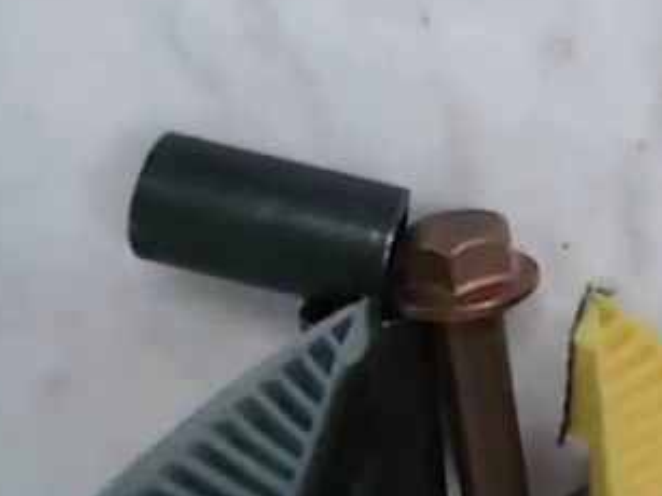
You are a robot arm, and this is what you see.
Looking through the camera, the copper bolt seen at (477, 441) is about 0.135m away.
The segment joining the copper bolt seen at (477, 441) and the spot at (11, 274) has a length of 0.074m.
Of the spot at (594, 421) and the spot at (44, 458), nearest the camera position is the spot at (594, 421).
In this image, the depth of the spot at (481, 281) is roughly 0.125m.
